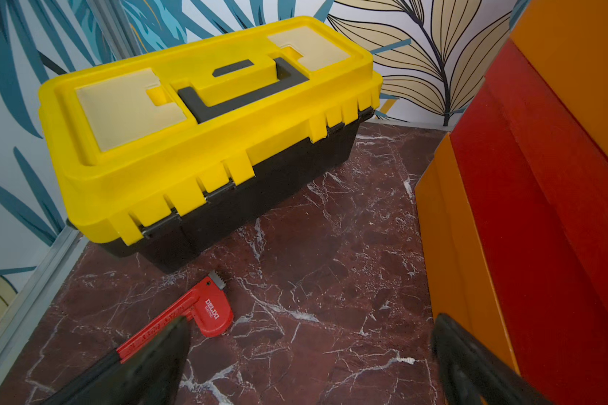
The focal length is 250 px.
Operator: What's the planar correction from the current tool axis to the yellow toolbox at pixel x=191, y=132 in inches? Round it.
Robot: 4 inches left, then 1 inch up
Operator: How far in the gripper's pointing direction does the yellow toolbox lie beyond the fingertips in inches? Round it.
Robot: about 6 inches
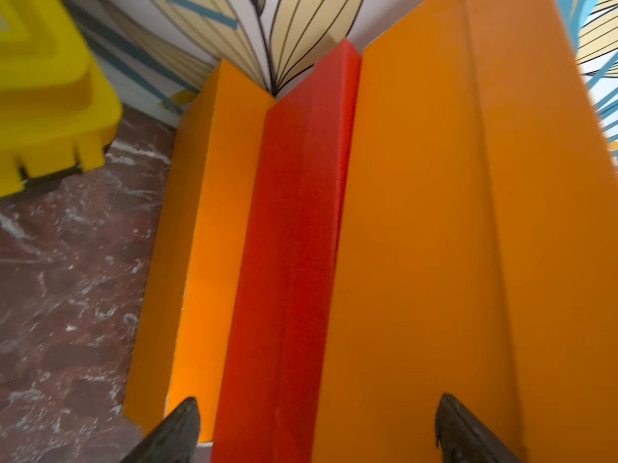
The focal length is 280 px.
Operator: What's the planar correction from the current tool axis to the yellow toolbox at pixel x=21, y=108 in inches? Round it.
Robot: 6 inches left, then 3 inches up
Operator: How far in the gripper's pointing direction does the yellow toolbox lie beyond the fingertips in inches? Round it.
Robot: about 3 inches
